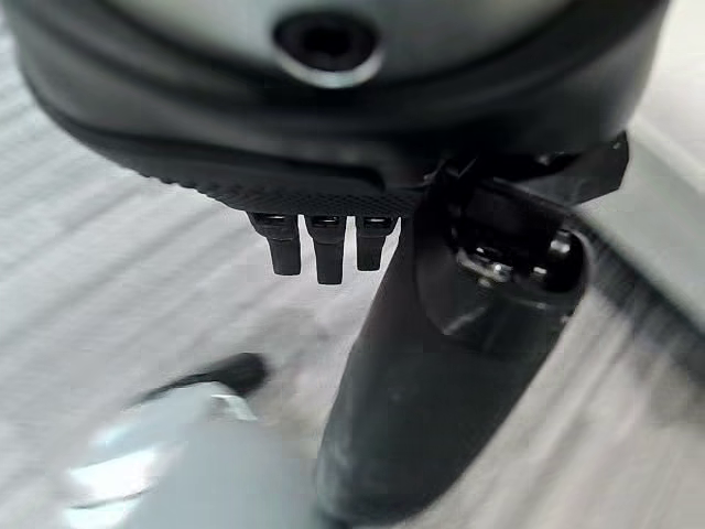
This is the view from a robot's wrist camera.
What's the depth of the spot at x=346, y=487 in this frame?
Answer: about 10.6 centimeters
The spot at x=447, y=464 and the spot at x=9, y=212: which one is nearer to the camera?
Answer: the spot at x=447, y=464
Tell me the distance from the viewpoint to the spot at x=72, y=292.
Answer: about 53.2 centimeters
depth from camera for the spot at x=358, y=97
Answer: about 4.9 centimeters
